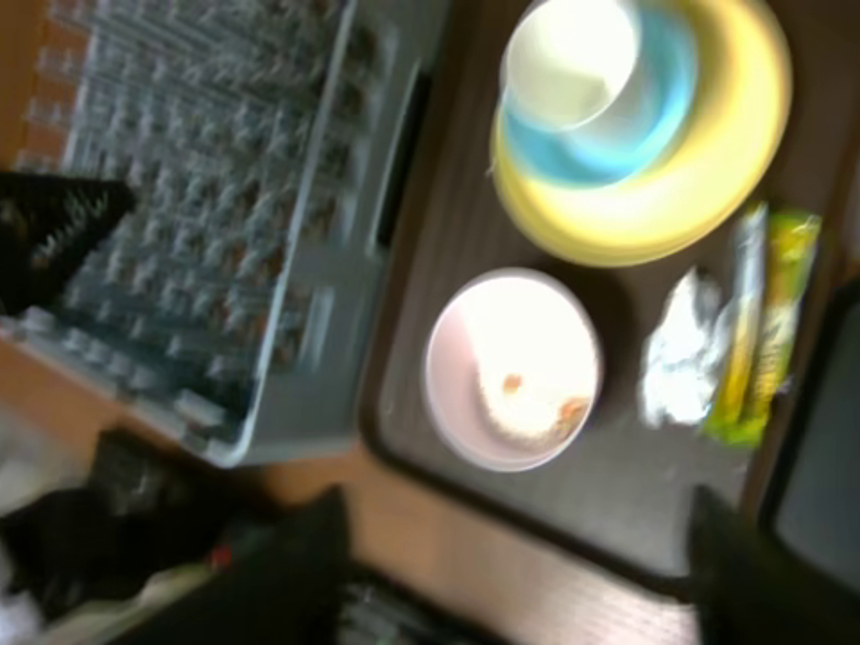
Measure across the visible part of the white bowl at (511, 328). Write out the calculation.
True size ≈ 13.0 cm
Edge pixels: (467, 459), (556, 282)
Apparent size = √((556 − 467)² + (459 − 282)²) = 198 px
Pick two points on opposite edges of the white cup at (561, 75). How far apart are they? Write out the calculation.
True size ≈ 7.9 cm
Edge pixels: (502, 75), (649, 75)
Apparent size = 649 − 502 = 147 px
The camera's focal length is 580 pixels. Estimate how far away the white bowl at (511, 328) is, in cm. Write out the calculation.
Distance from the camera = focal length × true size / apparent size = 580 × 13.0 / 198 = 38.1 cm
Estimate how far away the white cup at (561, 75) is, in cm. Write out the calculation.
Distance from the camera = focal length × true size / apparent size = 580 × 7.9 / 147 = 31.2 cm
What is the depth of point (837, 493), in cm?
31.2
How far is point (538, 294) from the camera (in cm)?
37.0
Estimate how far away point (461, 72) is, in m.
0.444
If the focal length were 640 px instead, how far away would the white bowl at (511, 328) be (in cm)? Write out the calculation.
Distance from the camera = focal length × true size / apparent size = 640 × 13.0 / 198 = 42.0 cm
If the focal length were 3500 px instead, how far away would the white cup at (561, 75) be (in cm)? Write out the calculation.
Distance from the camera = focal length × true size / apparent size = 3500 × 7.9 / 147 = 188.1 cm
